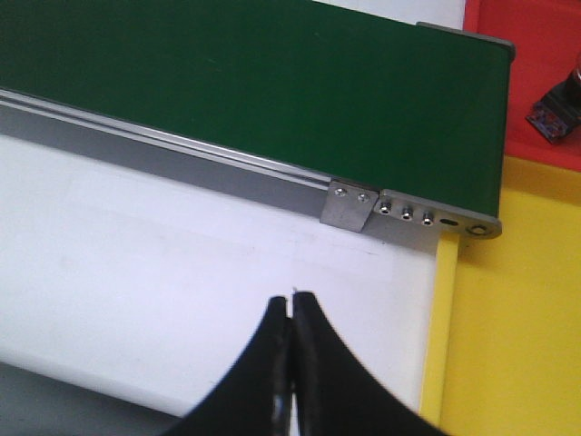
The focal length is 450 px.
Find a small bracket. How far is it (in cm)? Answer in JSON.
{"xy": [349, 203], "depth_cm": 31.3}
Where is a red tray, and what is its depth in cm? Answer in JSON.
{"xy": [543, 27], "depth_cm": 45.4}
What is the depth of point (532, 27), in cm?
45.3
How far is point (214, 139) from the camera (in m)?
0.303
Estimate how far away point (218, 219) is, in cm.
35.5
